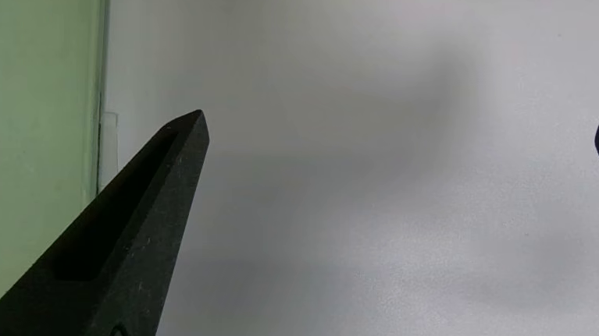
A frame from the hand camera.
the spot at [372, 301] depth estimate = 8.4in
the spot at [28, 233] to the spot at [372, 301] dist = 5.7in
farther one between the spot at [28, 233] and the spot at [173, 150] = the spot at [28, 233]
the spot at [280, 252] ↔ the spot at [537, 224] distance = 4.3in
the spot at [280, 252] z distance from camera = 8.5in
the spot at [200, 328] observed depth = 8.7in
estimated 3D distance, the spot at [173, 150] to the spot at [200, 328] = 5.4in
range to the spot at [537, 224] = 8.1in
